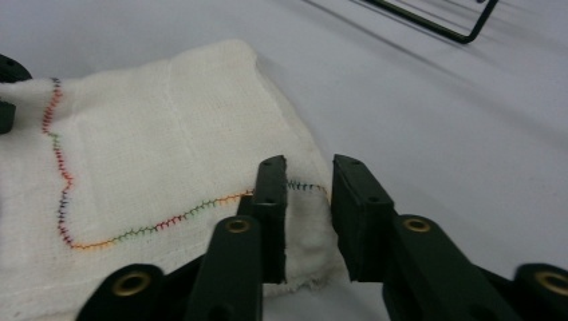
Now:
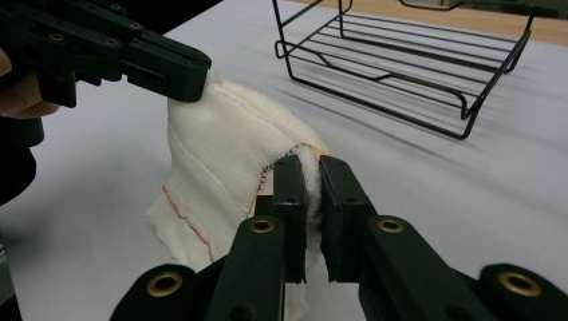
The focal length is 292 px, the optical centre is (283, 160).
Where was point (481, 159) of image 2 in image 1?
[487, 72]
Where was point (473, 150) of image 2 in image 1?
[478, 59]
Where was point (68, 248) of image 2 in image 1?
out of view
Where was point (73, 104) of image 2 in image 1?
moved
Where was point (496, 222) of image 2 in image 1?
[495, 157]
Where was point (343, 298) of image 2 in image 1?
hidden
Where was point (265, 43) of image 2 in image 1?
out of view
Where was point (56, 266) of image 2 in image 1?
out of view
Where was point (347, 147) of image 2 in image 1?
[305, 42]
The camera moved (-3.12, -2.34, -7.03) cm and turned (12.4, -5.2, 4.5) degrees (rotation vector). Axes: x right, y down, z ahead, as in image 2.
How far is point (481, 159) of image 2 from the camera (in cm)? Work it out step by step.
Same point in image 1: (487, 72)
Lens distortion: small
Without the rotation = (487, 72) rotated by (-12.4, 5.2, -4.5) degrees = (513, 117)
Disparity in y = 117 − 159 = -42 px
Pixels from centre = 117 − 160 = -43 px
Depth = (focal length × move down − pixels from centre × move ahead) ÷ disparity = (292 × (-2.34) − (-43) × (-7.03)) ÷ (-42) = (-683.28 − 302.29) ÷ (-42) = -985.57 ÷ (-42) = 23.5 cm
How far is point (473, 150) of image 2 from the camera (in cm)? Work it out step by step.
Same point in image 1: (478, 59)
Lens distortion: small
Without the rotation = (478, 59) rotated by (-12.4, 5.2, -4.5) degrees = (500, 106)
Disparity in y = 106 − 150 = -44 px
Pixels from centre = 106 − 160 = -54 px
Depth = (focal length × move down − pixels from centre × move ahead) ÷ disparity = (292 × (-2.34) − (-54) × (-7.03)) ÷ (-44) = (-683.28 − 379.62) ÷ (-44) = -1062.9 ÷ (-44) = 24.2 cm
